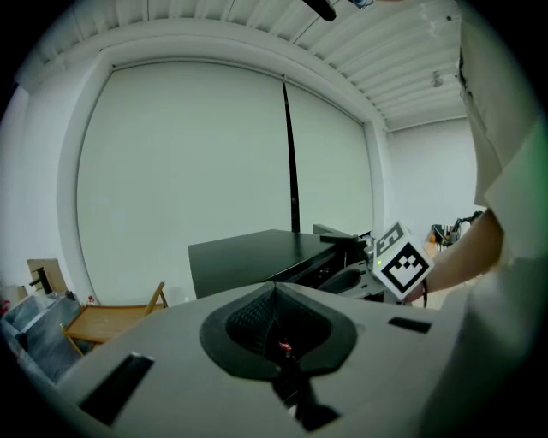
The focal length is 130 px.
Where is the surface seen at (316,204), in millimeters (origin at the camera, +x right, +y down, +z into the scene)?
(439, -138, 1290)

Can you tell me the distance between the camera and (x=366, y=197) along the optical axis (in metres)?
1.84

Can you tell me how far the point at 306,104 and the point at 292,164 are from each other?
32.94 inches

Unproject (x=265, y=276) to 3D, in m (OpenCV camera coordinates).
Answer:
(-0.012, 0.094, 0.194)

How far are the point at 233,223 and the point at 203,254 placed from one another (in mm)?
624

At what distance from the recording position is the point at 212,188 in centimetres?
84.4

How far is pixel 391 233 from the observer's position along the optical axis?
0.16 m

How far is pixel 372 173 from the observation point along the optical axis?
191.9 centimetres

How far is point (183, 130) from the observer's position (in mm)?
705

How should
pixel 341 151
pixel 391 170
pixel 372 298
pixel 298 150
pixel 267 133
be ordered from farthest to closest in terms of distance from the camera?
pixel 391 170
pixel 341 151
pixel 298 150
pixel 267 133
pixel 372 298

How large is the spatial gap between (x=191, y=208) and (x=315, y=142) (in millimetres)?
1343

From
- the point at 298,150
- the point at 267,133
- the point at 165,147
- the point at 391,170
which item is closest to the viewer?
the point at 165,147

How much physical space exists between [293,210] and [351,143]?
1500 mm

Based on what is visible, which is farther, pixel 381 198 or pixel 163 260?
pixel 381 198

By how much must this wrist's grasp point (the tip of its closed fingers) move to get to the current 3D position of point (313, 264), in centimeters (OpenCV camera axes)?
(7.6, 4.6, 14.7)

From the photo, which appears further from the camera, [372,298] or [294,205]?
[294,205]

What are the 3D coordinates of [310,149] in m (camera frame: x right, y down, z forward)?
(0.381, -0.707, 1.228)

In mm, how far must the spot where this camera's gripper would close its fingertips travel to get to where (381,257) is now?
144

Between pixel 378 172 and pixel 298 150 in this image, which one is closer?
pixel 298 150

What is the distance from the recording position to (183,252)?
763 mm

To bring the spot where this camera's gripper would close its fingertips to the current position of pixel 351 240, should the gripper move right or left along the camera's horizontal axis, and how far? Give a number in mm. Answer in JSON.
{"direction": "right", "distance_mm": 200}

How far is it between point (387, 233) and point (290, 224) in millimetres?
1008

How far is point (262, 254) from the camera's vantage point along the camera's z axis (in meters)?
0.30

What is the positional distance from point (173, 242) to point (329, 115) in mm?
2164

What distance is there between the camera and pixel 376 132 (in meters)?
1.74

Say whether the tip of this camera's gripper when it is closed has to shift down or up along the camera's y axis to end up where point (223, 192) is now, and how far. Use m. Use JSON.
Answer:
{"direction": "up", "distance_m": 0.235}

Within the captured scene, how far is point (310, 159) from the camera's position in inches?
48.53
